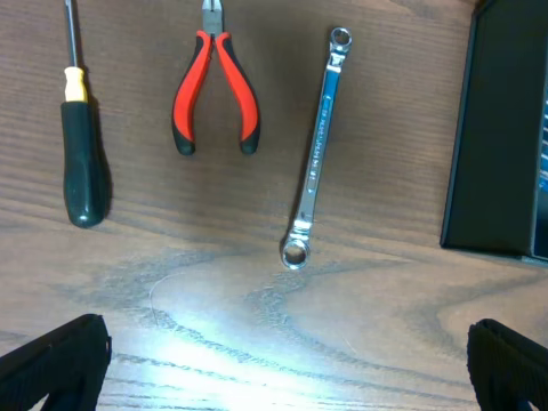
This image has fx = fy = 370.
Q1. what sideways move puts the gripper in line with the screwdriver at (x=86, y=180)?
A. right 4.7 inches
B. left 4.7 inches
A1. B.

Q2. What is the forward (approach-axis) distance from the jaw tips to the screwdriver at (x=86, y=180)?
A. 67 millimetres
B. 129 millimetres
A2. B.

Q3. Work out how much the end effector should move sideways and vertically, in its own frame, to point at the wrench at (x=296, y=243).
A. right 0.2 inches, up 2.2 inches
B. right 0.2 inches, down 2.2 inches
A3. B.

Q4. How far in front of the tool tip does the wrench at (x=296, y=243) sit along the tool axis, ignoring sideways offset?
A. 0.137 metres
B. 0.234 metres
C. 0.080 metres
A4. A.

